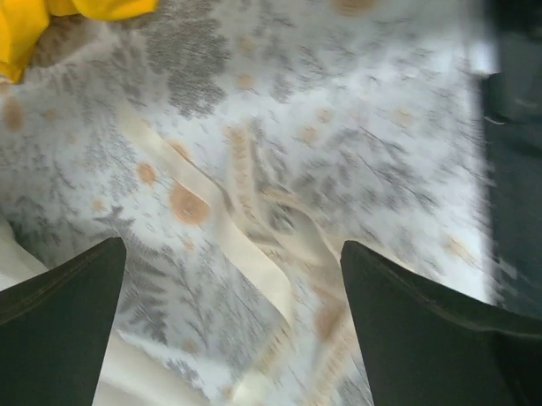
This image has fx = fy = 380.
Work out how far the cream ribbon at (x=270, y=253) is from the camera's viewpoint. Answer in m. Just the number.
0.327
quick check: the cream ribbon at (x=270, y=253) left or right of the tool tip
right
